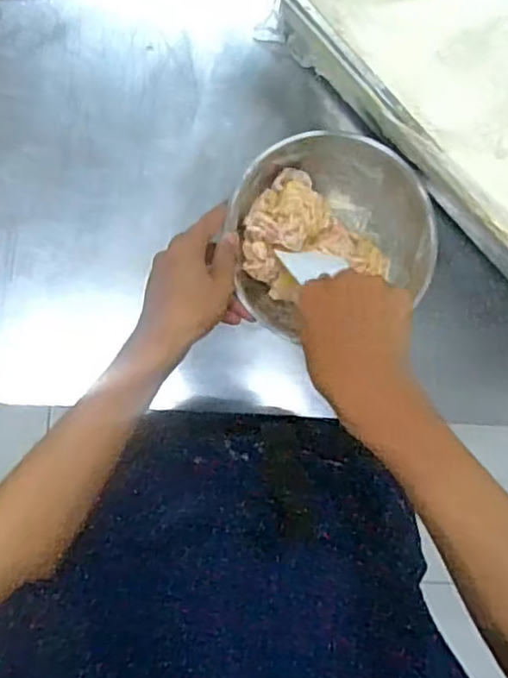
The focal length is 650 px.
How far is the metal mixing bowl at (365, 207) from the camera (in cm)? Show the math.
Edge pixels: (225, 230), (436, 230)
True span ≈ 20.5 cm
Span in the image = 436 − 225 = 211 px
Distance from the camera = focal length × true span ÷ span in the image = 650 × 20.5 ÷ 211 = 63.2 cm
